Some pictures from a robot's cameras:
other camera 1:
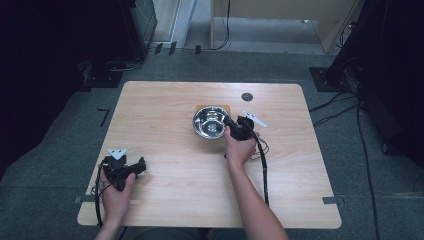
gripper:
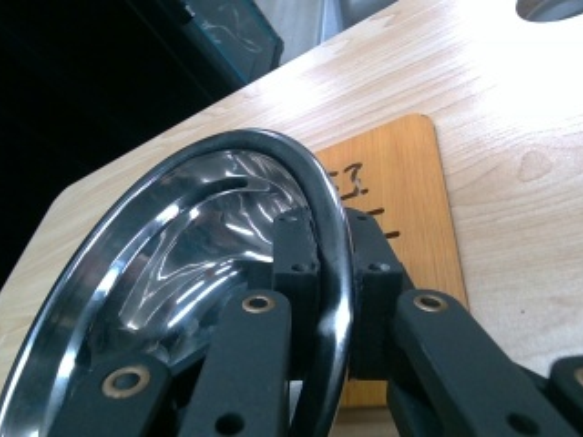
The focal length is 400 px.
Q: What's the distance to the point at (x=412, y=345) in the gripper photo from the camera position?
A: Roughly 63 mm.
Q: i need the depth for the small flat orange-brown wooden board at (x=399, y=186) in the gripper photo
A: Roughly 184 mm.
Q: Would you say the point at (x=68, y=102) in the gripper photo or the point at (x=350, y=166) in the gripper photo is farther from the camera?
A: The point at (x=68, y=102) in the gripper photo.
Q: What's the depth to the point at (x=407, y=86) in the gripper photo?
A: Roughly 228 mm.
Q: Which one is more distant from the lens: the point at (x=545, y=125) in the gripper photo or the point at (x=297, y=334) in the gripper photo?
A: The point at (x=545, y=125) in the gripper photo.
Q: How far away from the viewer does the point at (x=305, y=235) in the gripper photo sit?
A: Roughly 89 mm.
